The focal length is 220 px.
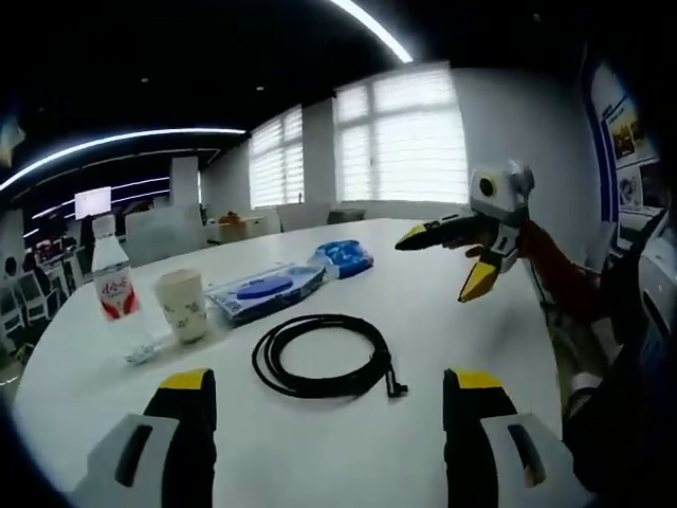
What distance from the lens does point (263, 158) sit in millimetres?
3828

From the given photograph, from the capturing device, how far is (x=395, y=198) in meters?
2.451

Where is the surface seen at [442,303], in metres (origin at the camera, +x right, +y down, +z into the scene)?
(0.168, 0.053, 0.320)

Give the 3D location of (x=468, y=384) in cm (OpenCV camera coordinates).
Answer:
(5.7, 5.0, 7.5)

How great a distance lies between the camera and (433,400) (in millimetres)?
150

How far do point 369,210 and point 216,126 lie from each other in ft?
10.922

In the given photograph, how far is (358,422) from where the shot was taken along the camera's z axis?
13.9cm

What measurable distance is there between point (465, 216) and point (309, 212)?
1.822 meters

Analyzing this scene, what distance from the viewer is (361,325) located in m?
0.258

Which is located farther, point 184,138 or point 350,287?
point 184,138

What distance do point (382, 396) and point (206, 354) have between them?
19.6 centimetres

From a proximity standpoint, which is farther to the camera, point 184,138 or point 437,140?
point 184,138

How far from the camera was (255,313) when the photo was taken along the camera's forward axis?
11.83 inches

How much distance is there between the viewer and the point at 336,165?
109.68 inches

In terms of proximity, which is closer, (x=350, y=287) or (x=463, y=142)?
(x=350, y=287)

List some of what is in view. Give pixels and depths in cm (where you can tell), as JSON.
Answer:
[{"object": "coiled black cable", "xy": [324, 356]}, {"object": "water bottle", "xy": [109, 283]}, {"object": "white worktop", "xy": [444, 318], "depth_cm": 27.9}, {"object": "paper cup", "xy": [183, 304], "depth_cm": 21.8}, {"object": "flat blue packet", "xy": [264, 290], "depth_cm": 34.2}, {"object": "crumpled blue wrapper", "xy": [341, 255], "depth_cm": 48.2}]

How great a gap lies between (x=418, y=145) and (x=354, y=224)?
1.501 meters

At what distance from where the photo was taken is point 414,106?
1940 mm
